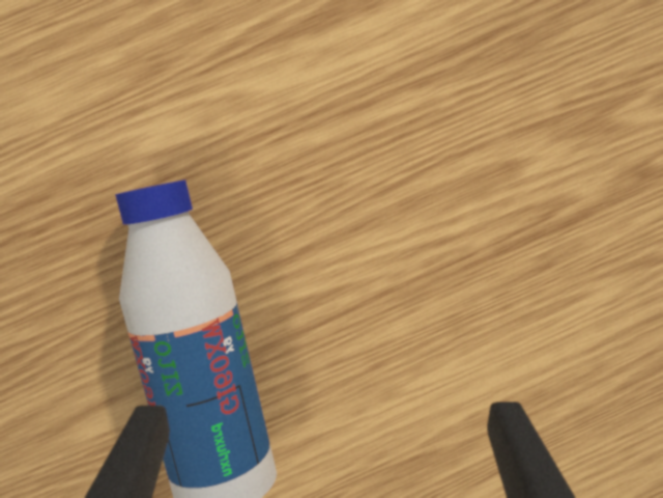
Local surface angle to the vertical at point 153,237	68°
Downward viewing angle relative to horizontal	78°
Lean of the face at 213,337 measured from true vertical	55°
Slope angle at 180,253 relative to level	34°
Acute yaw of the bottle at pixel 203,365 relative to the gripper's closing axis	79°
